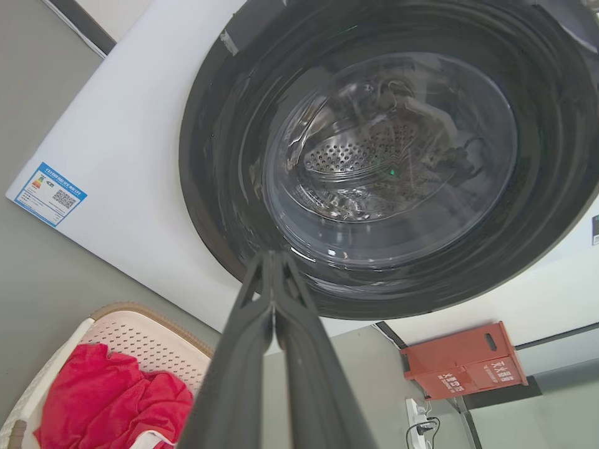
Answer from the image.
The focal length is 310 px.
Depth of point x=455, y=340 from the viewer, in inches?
Looks like 52.3 inches.
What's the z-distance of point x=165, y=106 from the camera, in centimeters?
32.2 centimeters.
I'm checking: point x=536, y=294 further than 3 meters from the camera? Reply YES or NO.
NO
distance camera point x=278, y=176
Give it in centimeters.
That's 39.5 centimeters.
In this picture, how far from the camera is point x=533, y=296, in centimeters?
Looks like 120.8 centimeters.
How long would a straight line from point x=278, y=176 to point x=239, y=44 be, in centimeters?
Close to 17.0 centimeters.
